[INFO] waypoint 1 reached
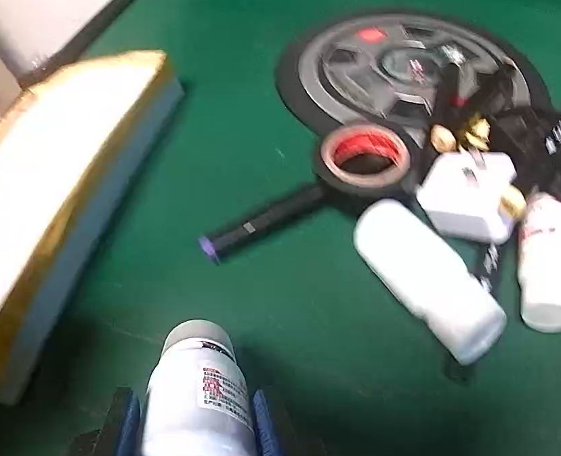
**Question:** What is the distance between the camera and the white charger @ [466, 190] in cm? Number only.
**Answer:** 18.5

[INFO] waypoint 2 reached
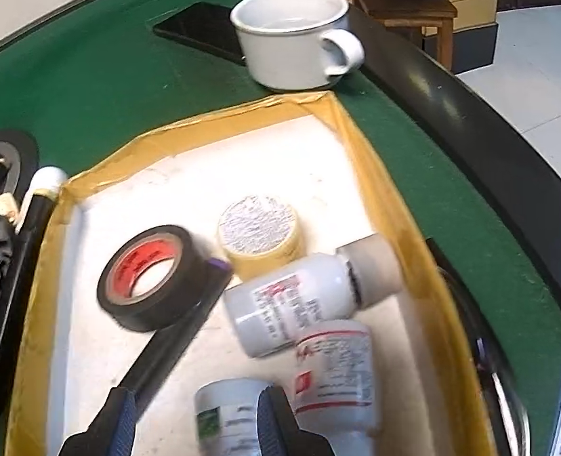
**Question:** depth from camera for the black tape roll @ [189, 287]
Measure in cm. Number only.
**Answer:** 19.3

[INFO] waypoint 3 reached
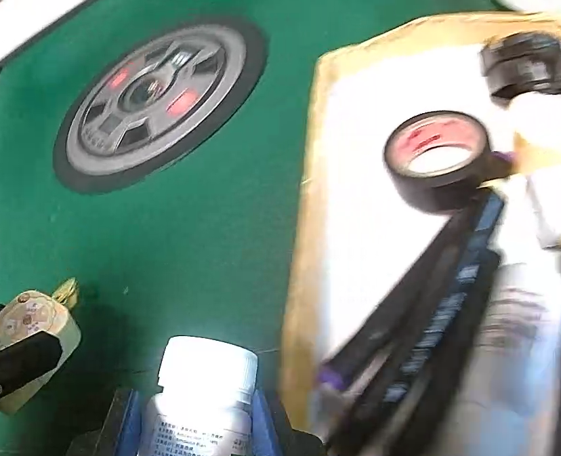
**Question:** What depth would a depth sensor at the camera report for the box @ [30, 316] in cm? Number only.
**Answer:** 14.6

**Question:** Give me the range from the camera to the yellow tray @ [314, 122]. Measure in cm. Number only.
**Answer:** 25.0

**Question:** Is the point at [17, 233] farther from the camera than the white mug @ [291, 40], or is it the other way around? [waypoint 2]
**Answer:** white mug @ [291, 40]

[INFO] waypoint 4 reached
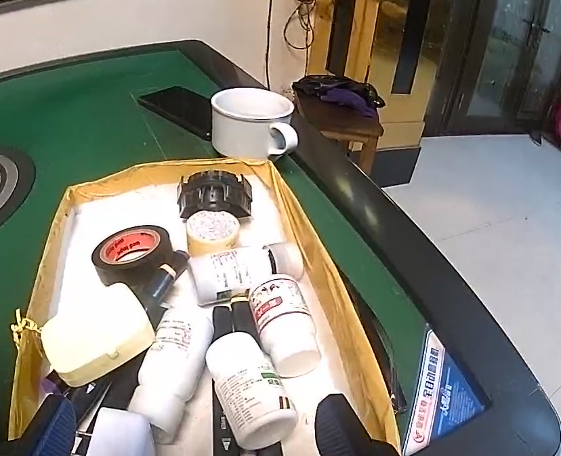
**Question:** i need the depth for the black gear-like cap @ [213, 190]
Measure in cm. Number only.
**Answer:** 30.5

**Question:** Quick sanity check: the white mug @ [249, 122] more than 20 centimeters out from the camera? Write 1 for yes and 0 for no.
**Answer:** 1

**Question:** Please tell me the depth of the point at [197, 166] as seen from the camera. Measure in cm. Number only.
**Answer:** 34.9

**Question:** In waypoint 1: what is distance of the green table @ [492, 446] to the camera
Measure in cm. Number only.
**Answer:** 14.5

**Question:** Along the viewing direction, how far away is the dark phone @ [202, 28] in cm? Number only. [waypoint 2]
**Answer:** 38.4

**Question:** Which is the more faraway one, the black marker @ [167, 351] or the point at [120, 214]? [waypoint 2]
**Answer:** point at [120, 214]

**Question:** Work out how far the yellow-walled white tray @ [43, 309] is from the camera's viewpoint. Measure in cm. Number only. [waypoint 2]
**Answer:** 19.2

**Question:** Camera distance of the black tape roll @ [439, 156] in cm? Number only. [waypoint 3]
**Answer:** 18.8

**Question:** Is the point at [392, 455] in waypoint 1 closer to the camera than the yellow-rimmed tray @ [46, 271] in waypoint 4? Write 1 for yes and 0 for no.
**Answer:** 1

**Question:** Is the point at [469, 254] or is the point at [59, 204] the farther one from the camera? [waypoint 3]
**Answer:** point at [59, 204]

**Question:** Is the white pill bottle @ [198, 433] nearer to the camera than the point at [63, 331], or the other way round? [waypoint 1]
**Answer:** white pill bottle @ [198, 433]

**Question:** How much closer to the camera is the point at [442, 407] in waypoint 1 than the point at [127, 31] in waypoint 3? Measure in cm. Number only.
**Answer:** 28.3

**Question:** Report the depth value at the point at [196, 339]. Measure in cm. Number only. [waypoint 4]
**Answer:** 22.2

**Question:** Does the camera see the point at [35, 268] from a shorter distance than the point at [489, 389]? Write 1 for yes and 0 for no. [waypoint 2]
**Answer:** 0

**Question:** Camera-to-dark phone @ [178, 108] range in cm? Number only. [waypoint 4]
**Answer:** 51.0

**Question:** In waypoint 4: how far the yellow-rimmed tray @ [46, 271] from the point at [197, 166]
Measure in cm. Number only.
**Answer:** 15.5

